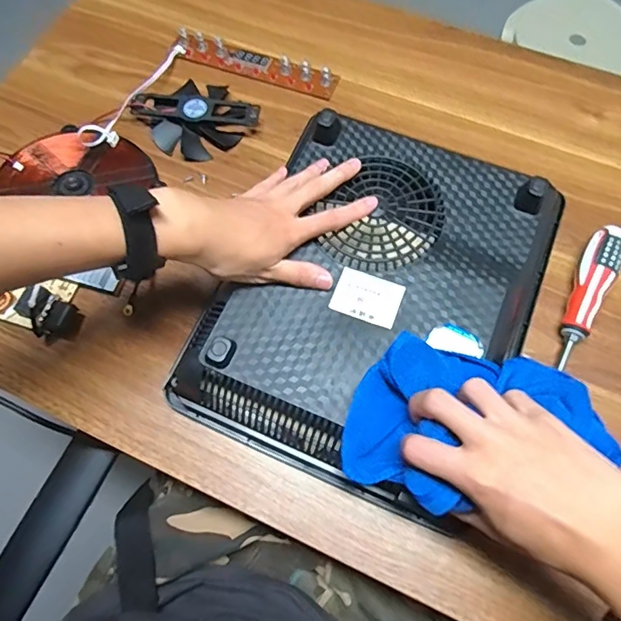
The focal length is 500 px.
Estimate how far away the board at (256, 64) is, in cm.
58.5
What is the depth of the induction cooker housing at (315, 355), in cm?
43.9
